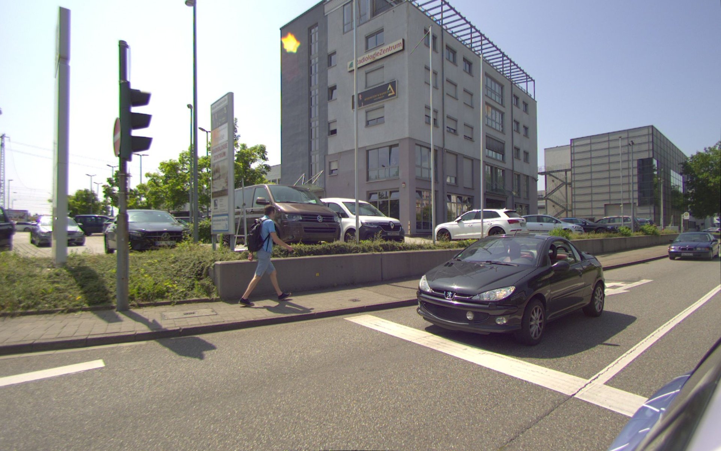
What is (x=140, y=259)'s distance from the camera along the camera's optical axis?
8.26 metres

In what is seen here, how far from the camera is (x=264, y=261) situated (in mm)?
6470

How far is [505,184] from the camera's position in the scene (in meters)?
38.5

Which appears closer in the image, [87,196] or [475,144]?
[475,144]

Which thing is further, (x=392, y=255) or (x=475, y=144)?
(x=475, y=144)

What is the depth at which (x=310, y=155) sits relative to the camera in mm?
33959

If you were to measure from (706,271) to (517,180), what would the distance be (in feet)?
99.7

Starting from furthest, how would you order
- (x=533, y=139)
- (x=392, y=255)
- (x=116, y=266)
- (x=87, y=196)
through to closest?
(x=87, y=196) > (x=533, y=139) > (x=392, y=255) > (x=116, y=266)

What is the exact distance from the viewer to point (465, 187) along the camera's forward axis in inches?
1278

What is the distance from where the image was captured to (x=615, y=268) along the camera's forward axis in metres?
14.6

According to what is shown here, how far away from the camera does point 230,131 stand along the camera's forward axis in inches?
311

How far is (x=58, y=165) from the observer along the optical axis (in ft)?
23.8

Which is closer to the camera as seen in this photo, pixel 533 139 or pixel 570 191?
pixel 533 139

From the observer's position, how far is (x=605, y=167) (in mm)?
57542

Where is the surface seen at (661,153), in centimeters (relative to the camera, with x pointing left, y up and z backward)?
(-4519, 964, -5505)

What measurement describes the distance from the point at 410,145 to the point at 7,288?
23.5 meters

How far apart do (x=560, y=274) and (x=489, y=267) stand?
3.43ft

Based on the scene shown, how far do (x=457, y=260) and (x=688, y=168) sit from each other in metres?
72.8

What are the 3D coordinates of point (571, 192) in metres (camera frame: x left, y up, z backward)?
(-37.56, 4.78, -64.94)

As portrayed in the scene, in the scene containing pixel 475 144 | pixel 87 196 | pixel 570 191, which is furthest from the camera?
pixel 570 191

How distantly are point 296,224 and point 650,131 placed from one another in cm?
6338

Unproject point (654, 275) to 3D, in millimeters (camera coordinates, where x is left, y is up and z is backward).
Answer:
(-9593, -1666, -11968)

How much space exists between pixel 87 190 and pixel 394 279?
55.7 m
